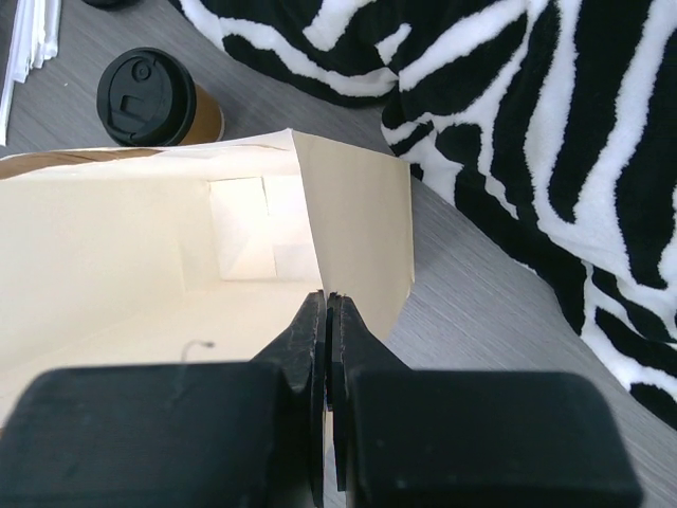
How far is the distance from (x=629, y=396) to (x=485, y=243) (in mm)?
196

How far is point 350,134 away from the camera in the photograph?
413 millimetres

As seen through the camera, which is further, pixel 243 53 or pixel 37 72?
pixel 37 72

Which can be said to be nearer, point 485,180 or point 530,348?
point 485,180

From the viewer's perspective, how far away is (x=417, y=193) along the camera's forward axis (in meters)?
0.406

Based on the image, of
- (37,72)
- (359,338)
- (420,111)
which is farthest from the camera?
(37,72)

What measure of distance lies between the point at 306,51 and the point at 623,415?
447mm

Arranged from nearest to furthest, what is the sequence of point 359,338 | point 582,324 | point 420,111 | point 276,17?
point 359,338 < point 420,111 < point 276,17 < point 582,324

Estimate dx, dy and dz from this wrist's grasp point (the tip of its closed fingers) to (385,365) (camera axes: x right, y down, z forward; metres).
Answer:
(0.012, 0.004, -0.068)

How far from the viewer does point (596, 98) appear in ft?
0.753

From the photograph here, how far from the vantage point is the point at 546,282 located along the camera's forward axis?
1.202ft

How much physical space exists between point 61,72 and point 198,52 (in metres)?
0.169

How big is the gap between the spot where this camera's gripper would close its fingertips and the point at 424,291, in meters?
0.277

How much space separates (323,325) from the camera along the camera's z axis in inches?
4.36

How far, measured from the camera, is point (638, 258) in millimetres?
278

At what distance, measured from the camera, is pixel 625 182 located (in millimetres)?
246

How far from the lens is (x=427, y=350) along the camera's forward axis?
41.6 cm

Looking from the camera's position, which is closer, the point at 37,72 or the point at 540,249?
the point at 540,249

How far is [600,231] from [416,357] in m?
0.210

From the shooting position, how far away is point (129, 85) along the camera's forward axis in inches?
13.38

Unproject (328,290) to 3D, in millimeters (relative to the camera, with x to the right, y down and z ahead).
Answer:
(-4, 13, 148)

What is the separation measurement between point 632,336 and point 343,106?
0.342 metres

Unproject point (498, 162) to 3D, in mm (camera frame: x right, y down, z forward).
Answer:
(112, -64, 291)

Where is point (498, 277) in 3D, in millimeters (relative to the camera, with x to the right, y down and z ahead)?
(153, 23, 398)

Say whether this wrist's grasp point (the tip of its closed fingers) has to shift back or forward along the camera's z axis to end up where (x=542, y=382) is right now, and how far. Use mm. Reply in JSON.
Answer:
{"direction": "back", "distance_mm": 116}

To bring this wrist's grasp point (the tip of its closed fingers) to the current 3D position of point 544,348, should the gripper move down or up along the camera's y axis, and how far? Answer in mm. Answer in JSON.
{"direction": "down", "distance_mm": 73}

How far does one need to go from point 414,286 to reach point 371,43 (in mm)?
222
